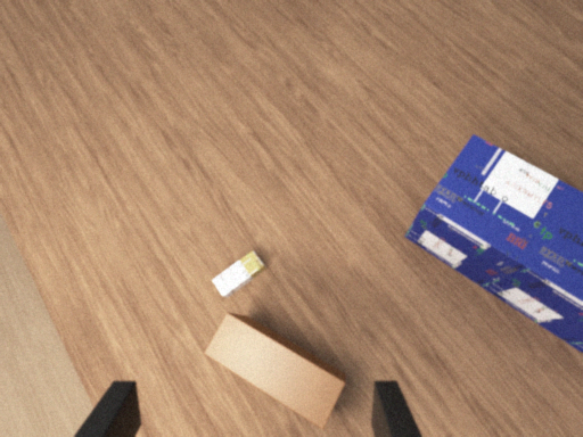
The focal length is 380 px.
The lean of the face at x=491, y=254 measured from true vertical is 0 degrees.
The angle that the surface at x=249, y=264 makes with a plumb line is 90 degrees.
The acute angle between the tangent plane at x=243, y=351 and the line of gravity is 90 degrees.
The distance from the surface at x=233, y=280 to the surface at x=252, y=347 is 11 cm.
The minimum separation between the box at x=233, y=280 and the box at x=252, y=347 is 3 cm.
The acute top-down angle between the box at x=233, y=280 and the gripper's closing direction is 36 degrees.
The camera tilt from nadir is 19 degrees.
